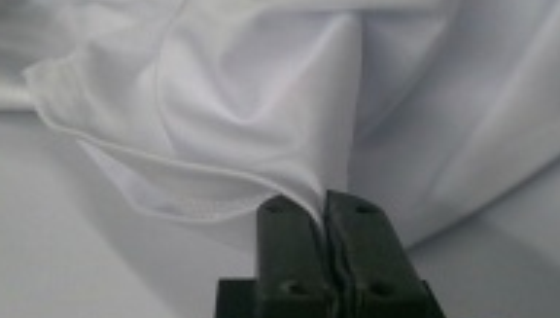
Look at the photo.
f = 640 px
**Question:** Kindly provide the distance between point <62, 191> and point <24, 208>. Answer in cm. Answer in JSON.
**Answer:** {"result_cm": 1.7}

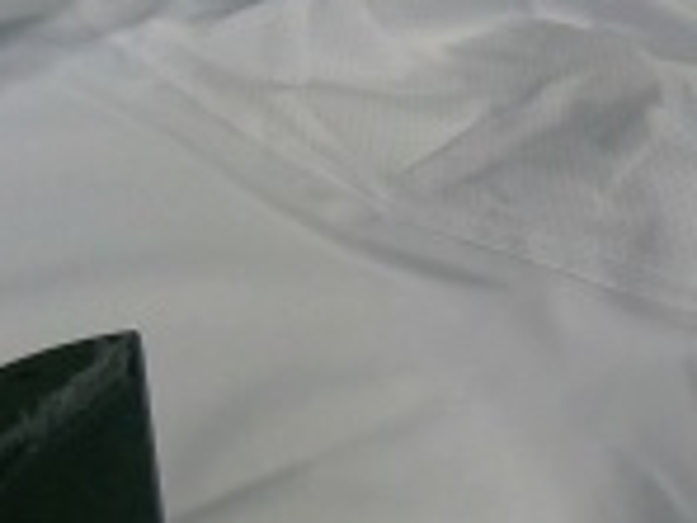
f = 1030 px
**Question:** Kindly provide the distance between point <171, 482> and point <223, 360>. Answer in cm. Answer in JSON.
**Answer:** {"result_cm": 2.9}

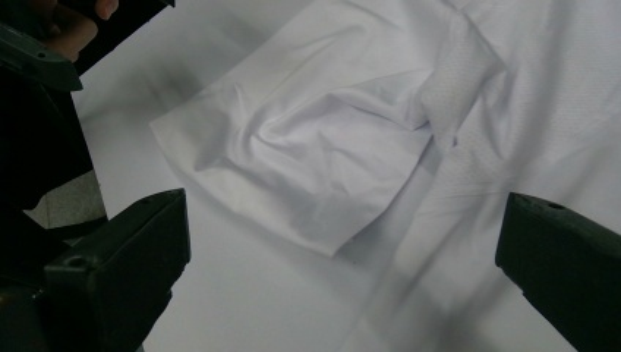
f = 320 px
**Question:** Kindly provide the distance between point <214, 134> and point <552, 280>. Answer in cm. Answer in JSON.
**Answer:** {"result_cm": 23.6}

